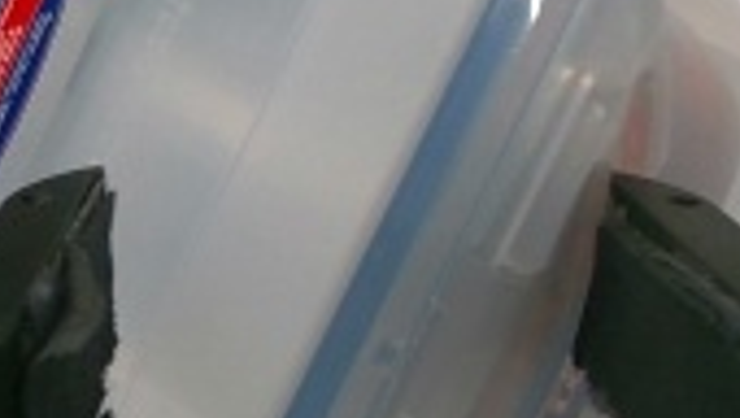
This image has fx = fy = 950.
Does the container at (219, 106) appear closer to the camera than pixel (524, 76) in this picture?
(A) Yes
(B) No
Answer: B
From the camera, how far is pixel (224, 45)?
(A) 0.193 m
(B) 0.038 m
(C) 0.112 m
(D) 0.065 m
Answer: C
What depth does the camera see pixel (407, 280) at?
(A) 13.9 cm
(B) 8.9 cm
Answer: B
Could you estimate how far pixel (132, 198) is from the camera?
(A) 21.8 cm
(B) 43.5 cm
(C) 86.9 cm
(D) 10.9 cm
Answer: D
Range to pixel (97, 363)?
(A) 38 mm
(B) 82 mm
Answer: B
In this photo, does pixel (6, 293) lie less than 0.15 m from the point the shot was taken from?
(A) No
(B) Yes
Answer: B
